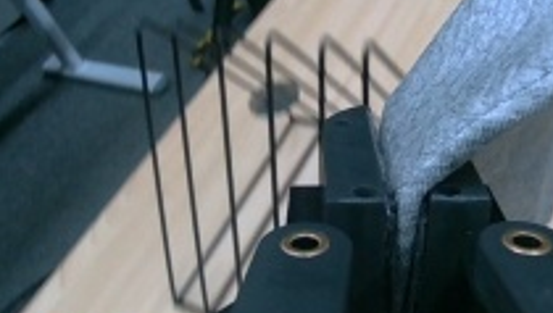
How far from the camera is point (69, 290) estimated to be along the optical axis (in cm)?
46.5

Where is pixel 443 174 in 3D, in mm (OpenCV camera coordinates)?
(27, 3, 88)

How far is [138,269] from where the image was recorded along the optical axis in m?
0.458

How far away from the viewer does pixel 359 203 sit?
0.274 feet

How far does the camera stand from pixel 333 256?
0.236ft

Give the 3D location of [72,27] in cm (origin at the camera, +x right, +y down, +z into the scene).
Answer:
(-71.9, -46.0, 213.9)

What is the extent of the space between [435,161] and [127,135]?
1.607m

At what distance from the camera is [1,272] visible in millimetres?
1432

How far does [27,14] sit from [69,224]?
2.141 feet

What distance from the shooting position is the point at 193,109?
572 mm

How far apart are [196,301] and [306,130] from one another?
0.173 metres

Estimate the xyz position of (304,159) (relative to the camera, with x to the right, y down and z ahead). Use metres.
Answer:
(0.025, 0.002, 0.480)

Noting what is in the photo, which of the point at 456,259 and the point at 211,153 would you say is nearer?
the point at 456,259

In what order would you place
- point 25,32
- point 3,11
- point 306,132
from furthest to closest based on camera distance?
point 25,32 > point 3,11 > point 306,132

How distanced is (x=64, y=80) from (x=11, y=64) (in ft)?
0.959

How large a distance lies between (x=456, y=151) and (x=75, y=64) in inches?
74.44

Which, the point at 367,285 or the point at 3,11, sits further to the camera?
the point at 3,11

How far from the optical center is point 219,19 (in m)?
1.538

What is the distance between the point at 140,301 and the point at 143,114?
1288 mm

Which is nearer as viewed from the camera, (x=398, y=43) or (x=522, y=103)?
(x=522, y=103)

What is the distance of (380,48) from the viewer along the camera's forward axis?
54.4 cm

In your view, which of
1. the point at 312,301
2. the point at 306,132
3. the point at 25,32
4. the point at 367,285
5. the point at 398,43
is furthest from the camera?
the point at 25,32

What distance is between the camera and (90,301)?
452mm
